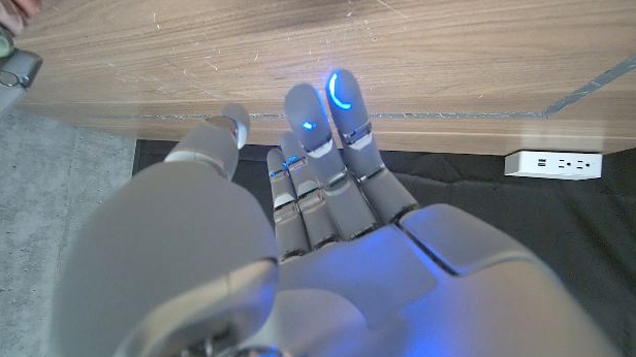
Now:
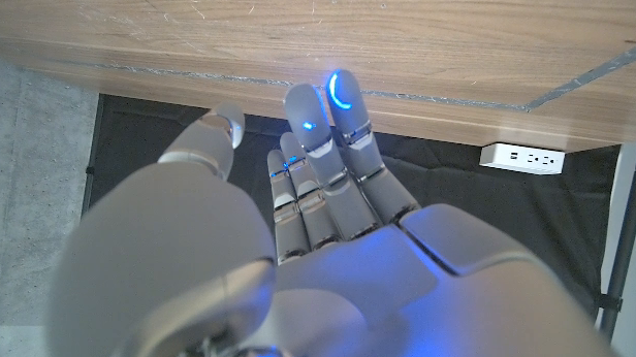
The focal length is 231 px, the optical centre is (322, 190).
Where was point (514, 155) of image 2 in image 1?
[542, 162]
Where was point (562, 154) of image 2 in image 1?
[599, 156]
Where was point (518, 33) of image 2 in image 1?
[517, 46]
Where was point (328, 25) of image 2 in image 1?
[327, 61]
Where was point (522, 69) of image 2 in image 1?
[530, 78]
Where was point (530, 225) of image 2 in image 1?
[572, 236]
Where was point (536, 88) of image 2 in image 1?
[550, 94]
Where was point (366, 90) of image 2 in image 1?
[372, 113]
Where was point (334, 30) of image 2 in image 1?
[332, 65]
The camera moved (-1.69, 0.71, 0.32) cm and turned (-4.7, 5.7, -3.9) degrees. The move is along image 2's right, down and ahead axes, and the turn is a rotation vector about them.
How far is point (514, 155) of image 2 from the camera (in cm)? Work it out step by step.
Match in image 1: (542, 162)
Lens distortion: small
With the camera's turn undone = (542, 162) rotated by (4.7, -5.7, 3.9) degrees = (506, 159)
Disparity in x = 506 - 514 = -8 px, too small to triangulate
Estimated depth ≈ 52.7 cm
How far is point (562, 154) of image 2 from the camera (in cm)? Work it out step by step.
Match in image 1: (599, 156)
Lens distortion: small
With the camera's turn undone = (599, 156) rotated by (4.7, -5.7, 3.9) degrees = (553, 158)
Disparity in x = 553 - 562 = -9 px, too small to triangulate
Estimated depth ≈ 51.0 cm
